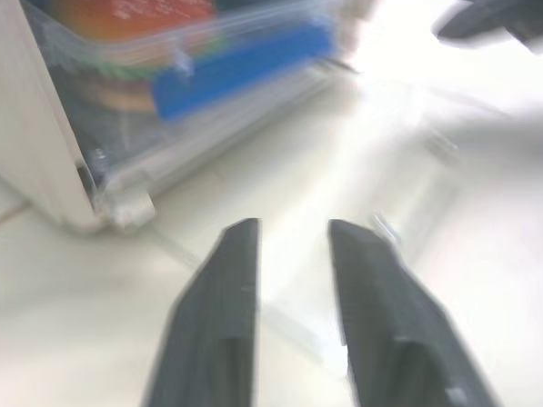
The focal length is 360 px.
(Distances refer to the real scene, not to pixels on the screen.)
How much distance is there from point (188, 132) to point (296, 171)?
0.078 meters

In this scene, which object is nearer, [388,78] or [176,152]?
[176,152]

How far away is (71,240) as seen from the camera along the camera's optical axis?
197 millimetres

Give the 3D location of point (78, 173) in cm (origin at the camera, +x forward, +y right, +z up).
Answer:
(16.9, -9.1, 1.4)

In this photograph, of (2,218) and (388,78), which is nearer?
(2,218)

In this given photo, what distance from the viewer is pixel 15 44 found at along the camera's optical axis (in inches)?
4.90

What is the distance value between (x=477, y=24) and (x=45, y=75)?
267 millimetres

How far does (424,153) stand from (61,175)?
235 mm

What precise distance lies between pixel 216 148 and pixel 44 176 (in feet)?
0.378

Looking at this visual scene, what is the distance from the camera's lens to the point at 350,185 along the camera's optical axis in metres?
0.238

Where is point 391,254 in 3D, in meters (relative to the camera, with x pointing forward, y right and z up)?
(0.084, 0.028, -0.012)

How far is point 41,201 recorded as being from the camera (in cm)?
20.0

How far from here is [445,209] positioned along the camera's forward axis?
221 millimetres

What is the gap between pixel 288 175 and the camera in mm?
244

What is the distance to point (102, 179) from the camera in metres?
0.178

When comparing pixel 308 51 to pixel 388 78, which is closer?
pixel 308 51

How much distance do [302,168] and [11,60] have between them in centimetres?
17.0

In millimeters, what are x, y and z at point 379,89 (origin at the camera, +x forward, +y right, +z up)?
(342, 103, 109)

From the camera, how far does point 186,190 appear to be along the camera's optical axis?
229mm

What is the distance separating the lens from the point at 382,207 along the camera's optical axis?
222 millimetres

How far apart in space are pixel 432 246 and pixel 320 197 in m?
0.071
